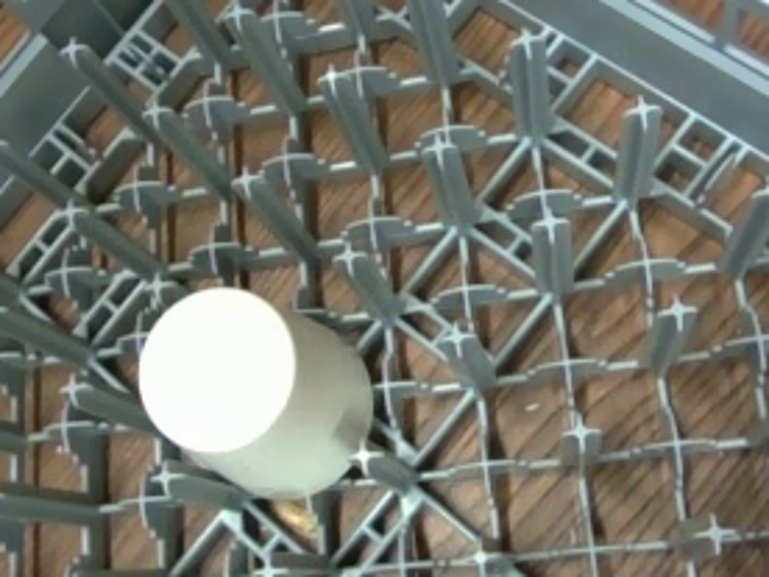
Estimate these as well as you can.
[request] To remove the white cup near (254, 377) from the shot by discarding one half, left or right, which half goes?
[reply] left
[request] Is the white cup closer to the image's right edge than to its left edge?
[reply] no
